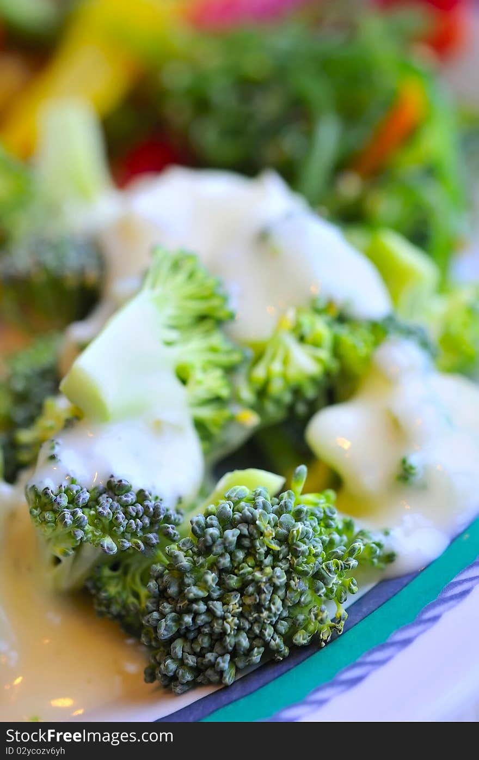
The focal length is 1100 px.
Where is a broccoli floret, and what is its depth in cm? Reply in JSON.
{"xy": [251, 583], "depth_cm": 13.7}
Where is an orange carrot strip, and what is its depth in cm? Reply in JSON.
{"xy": [392, 128], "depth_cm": 22.2}
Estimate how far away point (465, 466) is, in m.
0.148
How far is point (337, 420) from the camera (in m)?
0.155
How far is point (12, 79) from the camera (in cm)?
24.4
